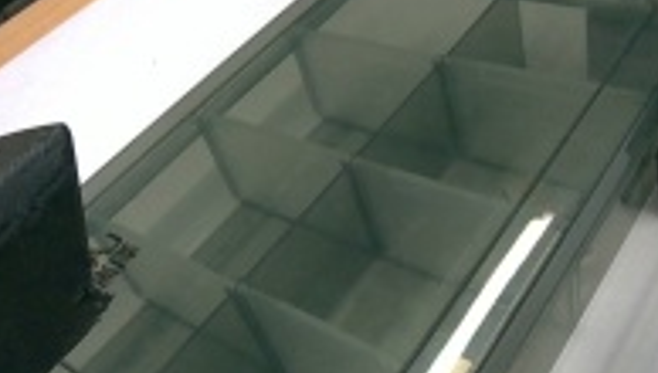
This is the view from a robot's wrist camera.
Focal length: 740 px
Depth comparison of point (408,205) and point (76,191): the farther is point (408,205).
Depth comparison of point (110,55) and point (49,133): the farther is point (110,55).
Depth comparison of point (69,286) and point (493,161): the farther is point (493,161).
